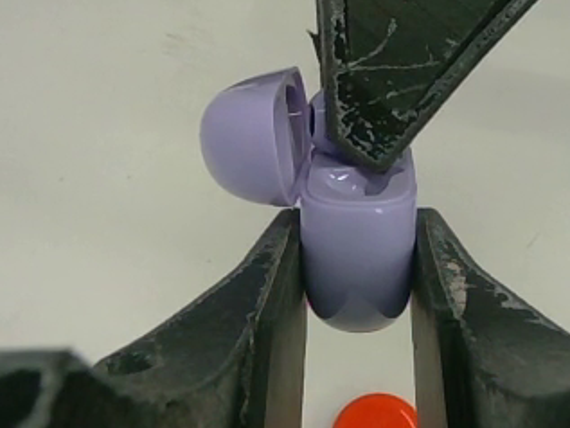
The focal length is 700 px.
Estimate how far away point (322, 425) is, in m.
0.37
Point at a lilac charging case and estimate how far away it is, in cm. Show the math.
Position in the image: (270, 155)
Edges: (247, 82), (409, 295)
Apparent size = sqrt((409 - 247)^2 + (295 - 82)^2) = 268 px
Actual size: about 4.6 cm
Depth = focal length * actual size / apparent size = 700 * 4.6 / 268 = 12.0 cm
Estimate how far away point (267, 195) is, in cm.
11.6
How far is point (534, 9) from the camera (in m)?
0.61
